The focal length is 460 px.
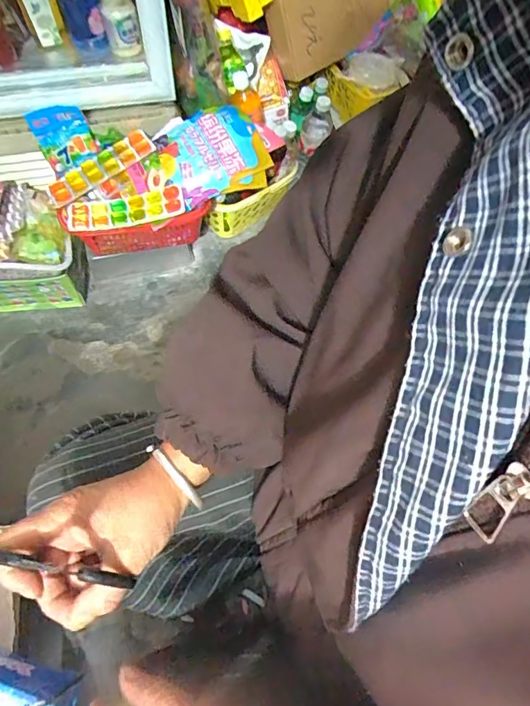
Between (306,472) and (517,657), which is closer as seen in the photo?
(517,657)

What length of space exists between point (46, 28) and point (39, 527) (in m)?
0.887

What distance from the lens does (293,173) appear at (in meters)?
1.006

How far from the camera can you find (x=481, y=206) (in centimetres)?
15.3

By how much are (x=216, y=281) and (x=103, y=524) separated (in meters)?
0.190

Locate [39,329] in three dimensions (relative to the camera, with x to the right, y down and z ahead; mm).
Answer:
(-451, -48, 912)

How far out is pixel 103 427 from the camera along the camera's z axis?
44.2cm

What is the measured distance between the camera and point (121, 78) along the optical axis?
812mm

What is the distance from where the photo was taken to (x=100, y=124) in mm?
826

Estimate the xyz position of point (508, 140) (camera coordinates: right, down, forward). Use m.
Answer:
(0.075, -0.065, 0.140)

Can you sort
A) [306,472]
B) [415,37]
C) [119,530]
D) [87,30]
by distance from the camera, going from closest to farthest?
1. [306,472]
2. [119,530]
3. [87,30]
4. [415,37]

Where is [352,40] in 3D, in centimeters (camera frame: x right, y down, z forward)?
(19.3, -68.8, 100.6)

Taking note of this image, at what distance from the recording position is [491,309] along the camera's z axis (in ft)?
0.455

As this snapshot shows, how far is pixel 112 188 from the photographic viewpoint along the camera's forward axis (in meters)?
0.829

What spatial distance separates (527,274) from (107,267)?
36.30 inches

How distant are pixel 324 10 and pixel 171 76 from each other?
345mm

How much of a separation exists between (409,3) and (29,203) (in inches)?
34.82

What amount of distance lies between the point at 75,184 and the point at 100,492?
67.9 centimetres

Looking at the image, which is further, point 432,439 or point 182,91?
point 182,91

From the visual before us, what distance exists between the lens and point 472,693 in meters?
0.157

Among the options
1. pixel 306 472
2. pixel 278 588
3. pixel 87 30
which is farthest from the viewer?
pixel 87 30

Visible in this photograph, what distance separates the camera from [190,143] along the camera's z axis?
2.690 feet

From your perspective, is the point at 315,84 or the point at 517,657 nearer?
the point at 517,657
